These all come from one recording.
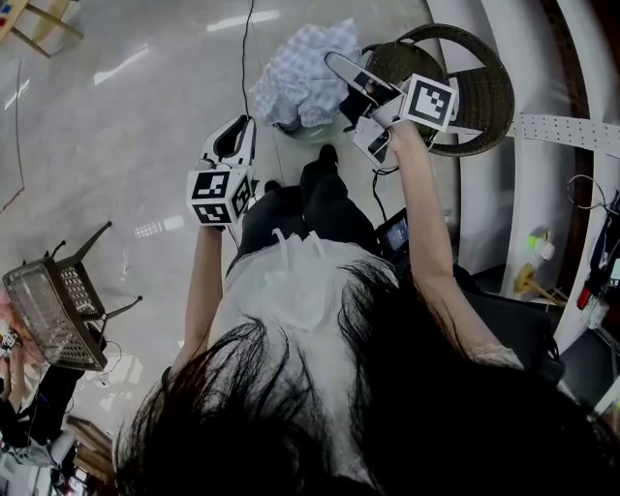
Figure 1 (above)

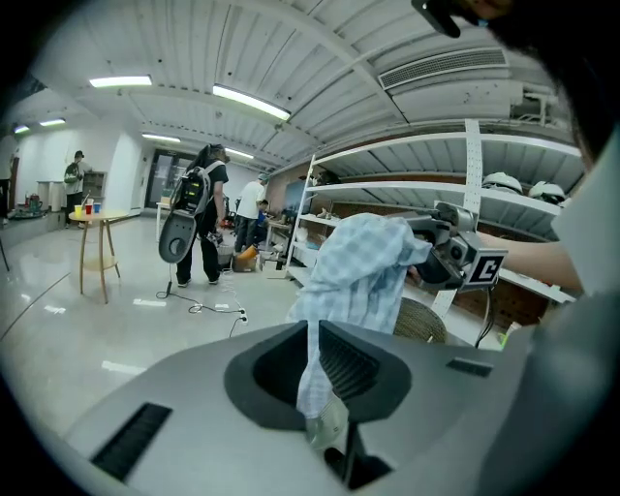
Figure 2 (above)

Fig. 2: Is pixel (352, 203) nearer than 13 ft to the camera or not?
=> yep
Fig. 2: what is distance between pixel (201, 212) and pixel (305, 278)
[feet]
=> 4.9 ft
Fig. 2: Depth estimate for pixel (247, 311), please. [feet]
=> 4.3 ft
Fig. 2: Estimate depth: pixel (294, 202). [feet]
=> 9.4 ft
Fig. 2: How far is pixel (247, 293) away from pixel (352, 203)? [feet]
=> 6.4 ft
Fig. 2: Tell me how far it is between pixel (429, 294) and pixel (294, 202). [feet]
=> 8.7 ft
